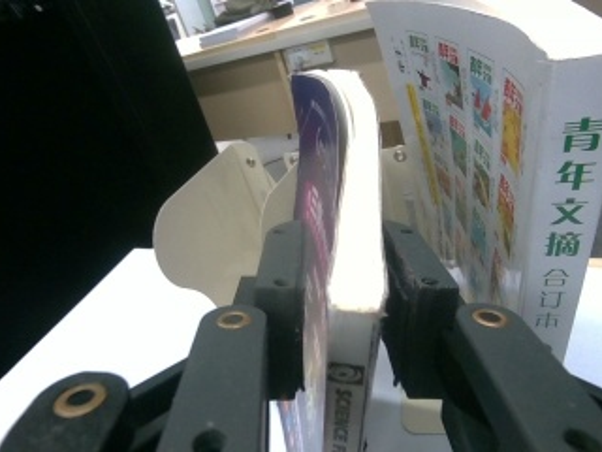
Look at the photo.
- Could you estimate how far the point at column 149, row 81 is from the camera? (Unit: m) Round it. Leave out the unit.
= 1.3
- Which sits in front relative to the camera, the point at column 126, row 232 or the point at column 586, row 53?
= point at column 586, row 53
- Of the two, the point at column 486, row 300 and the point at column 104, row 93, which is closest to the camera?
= point at column 486, row 300
